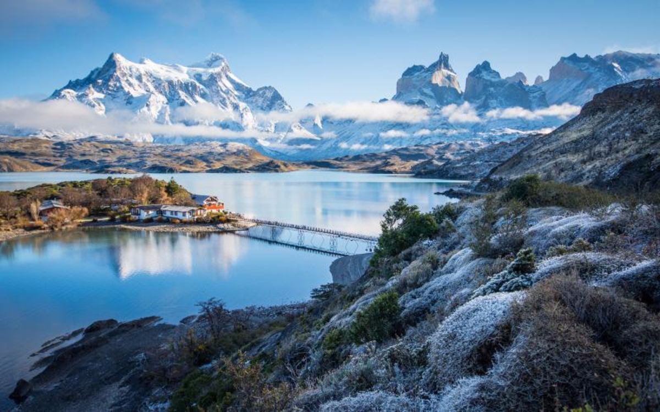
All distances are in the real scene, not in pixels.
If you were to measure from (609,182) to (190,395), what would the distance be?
35.8m

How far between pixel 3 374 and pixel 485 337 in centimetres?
2785

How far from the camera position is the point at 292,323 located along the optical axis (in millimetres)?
20844

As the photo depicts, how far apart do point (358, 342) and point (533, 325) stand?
17.5 ft

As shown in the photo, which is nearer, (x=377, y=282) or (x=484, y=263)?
(x=484, y=263)

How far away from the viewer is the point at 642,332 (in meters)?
4.66

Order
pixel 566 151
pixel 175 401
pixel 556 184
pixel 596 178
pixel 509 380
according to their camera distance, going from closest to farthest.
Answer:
pixel 509 380 < pixel 175 401 < pixel 556 184 < pixel 596 178 < pixel 566 151

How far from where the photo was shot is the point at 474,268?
1009cm

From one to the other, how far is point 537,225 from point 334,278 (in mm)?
28638

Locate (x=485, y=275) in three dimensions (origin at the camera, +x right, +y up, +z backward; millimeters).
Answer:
(3841, -1714, -9117)

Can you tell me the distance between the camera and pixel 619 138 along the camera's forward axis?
45.7 m

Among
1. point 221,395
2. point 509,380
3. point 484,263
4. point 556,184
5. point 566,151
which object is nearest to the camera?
point 509,380

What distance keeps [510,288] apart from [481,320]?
5.26ft

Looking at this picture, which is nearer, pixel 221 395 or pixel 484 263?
pixel 484 263

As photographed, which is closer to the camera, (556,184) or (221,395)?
(221,395)

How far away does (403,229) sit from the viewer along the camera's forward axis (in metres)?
23.9

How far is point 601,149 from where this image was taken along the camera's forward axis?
46375 millimetres

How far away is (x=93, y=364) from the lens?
2228cm

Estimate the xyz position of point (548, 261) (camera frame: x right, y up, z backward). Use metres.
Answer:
(4.51, -1.15, -7.66)

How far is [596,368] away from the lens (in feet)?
14.0

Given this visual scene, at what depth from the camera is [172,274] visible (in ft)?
132

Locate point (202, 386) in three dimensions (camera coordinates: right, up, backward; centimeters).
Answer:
(-537, -759, -1555)

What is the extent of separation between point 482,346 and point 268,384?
679cm
